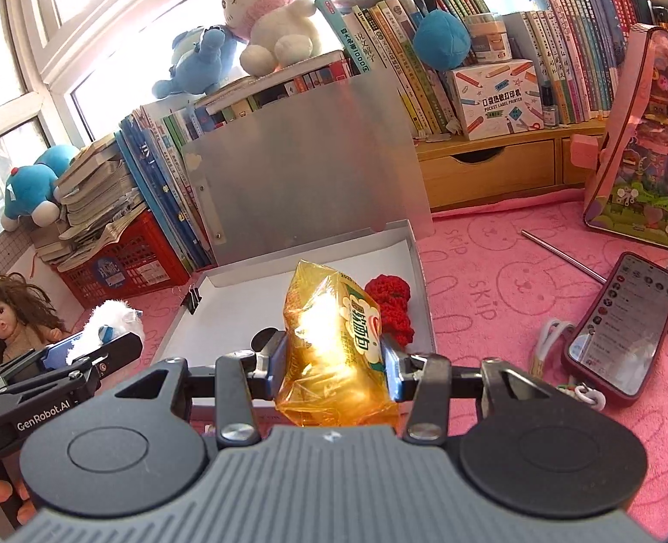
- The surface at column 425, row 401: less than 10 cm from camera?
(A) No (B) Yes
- B
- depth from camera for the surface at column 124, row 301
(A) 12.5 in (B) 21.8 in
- B
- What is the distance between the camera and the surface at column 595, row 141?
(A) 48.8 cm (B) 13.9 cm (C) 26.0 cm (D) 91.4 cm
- C
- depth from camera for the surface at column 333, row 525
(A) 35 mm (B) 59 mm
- A
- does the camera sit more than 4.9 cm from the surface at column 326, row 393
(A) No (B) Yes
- B
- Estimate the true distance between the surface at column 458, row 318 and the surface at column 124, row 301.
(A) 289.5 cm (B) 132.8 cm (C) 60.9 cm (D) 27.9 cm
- C
